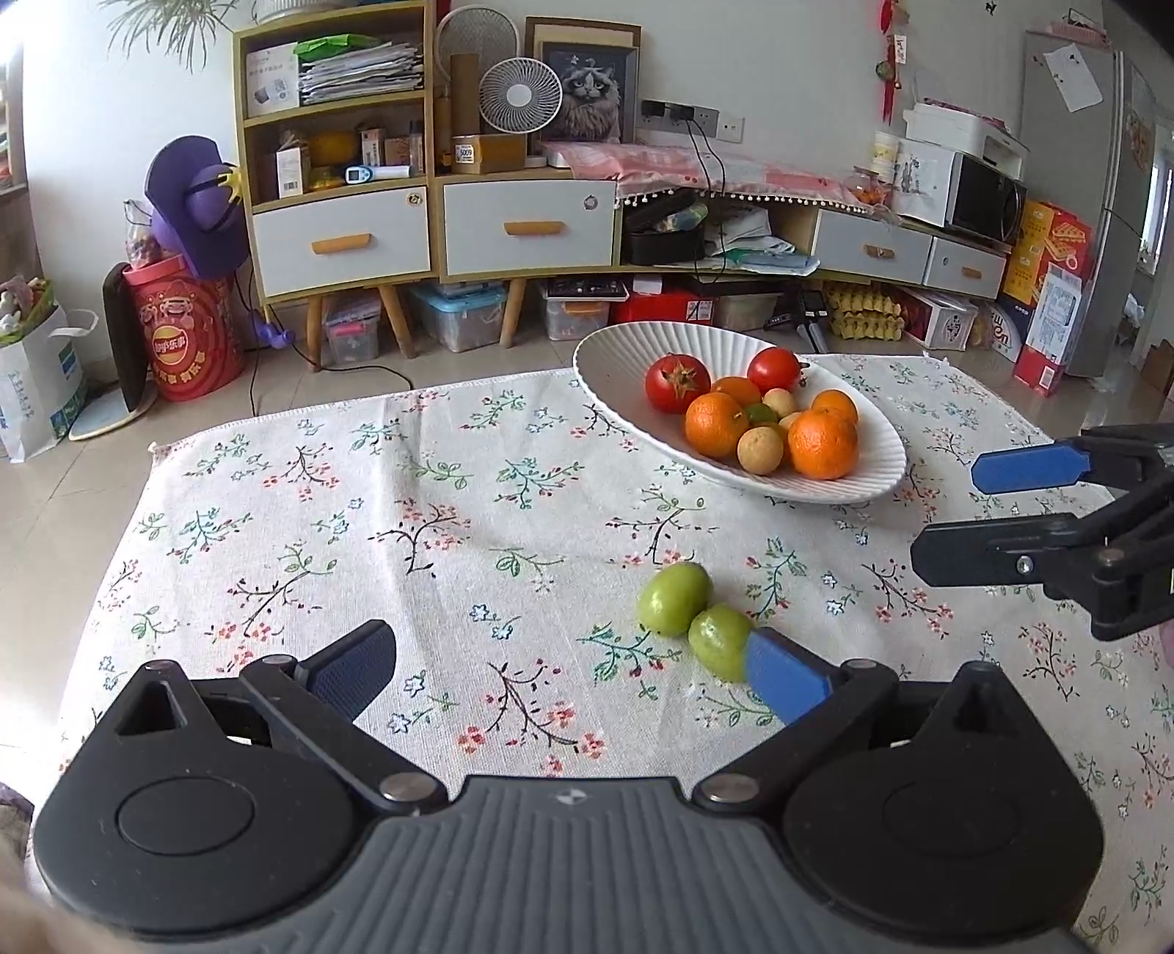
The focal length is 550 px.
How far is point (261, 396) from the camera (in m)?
1.028
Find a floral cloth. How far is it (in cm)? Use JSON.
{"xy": [486, 518], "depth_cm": 28.2}
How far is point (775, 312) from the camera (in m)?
1.333
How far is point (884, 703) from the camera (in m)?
0.078
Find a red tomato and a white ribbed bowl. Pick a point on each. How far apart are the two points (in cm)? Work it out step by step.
Red tomato: pixel (679, 379), depth ≈ 29.6 cm
White ribbed bowl: pixel (613, 359), depth ≈ 33.6 cm
Offset in the image plane ≈ 4.0 cm
Depth offset = 33.6 − 29.6 = 4.0 cm
Total distance = √(offset in the image plane² + depth offset²) = √(4.0² + 4.0²) = 5.7 cm
